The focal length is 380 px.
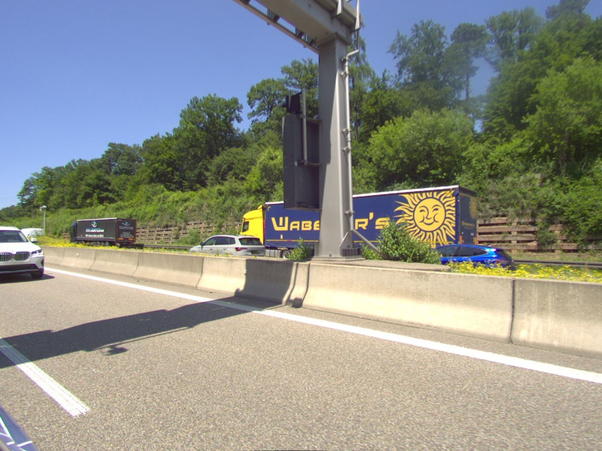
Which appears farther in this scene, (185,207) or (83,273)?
(185,207)

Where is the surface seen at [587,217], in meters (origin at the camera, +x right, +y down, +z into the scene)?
(17.18, -0.48, 23.00)

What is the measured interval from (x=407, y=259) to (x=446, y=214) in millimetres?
11436

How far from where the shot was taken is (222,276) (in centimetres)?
893

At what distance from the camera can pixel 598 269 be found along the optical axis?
5.92 m

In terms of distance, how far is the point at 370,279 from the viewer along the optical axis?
20.9 feet

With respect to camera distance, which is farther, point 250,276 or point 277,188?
point 277,188

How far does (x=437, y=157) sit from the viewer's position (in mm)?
29707

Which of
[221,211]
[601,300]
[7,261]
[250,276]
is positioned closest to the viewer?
[601,300]

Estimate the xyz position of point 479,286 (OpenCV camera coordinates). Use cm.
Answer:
(248, 83, 529)

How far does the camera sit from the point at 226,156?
75.2 metres

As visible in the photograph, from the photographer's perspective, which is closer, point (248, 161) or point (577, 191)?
point (577, 191)

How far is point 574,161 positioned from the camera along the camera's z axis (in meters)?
24.5

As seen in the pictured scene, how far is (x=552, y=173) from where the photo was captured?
2512 centimetres

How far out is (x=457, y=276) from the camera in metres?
5.48

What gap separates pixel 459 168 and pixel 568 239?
891 cm

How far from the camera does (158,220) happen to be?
186 feet

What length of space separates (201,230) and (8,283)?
38610mm

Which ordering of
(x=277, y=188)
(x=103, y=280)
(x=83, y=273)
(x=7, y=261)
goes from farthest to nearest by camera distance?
(x=277, y=188), (x=83, y=273), (x=7, y=261), (x=103, y=280)

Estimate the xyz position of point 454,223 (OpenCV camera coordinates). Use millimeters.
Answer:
(7194, -110, 17855)

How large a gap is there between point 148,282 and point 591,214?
24.8 m

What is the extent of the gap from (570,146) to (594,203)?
438 centimetres

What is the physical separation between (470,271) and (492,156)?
24.5 m
